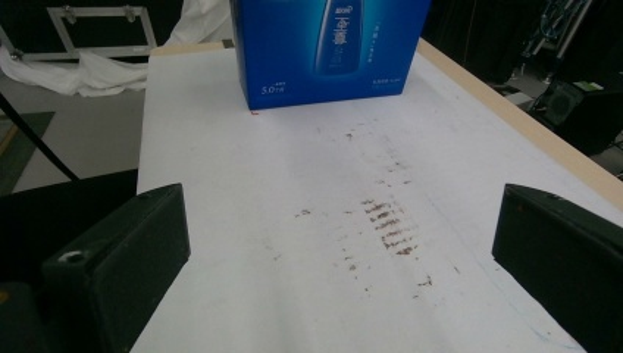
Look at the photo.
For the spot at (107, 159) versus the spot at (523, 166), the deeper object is the spot at (107, 159).
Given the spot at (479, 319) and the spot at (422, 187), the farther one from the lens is the spot at (422, 187).
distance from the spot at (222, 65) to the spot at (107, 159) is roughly 108.3 cm
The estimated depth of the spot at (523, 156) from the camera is 41.3 cm.
